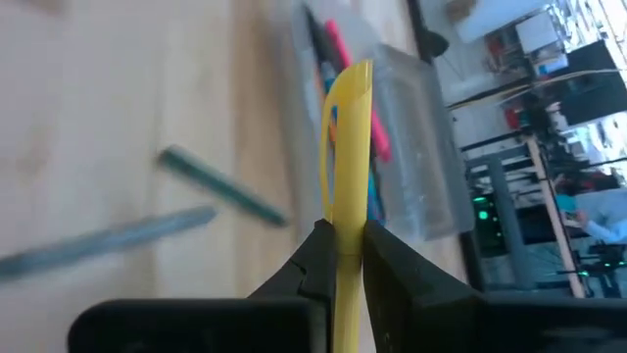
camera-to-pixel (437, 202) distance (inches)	16
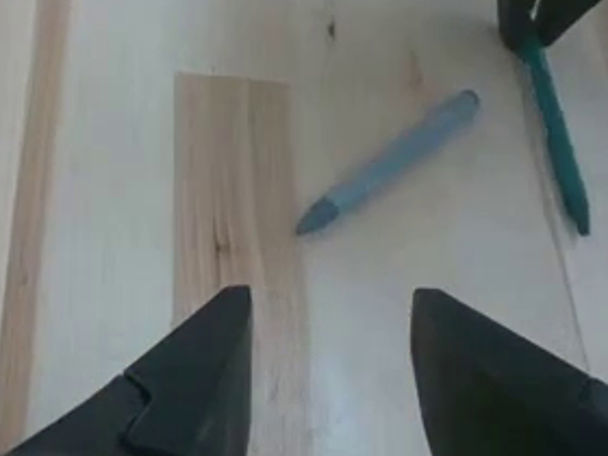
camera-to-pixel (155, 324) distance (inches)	8
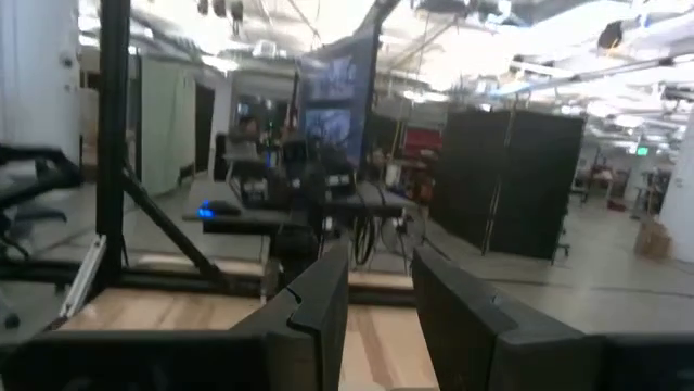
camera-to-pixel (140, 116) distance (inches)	147
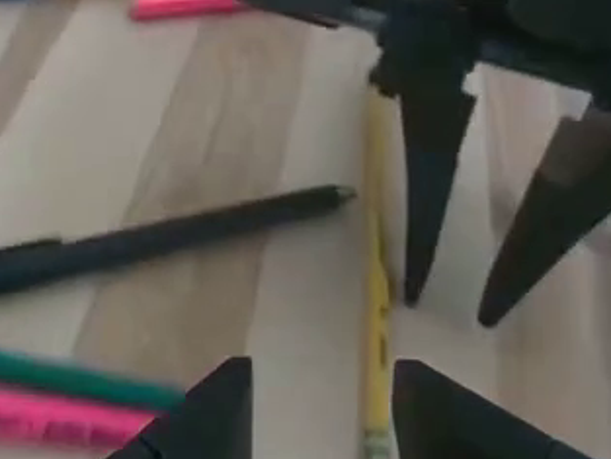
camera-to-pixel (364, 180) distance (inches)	10
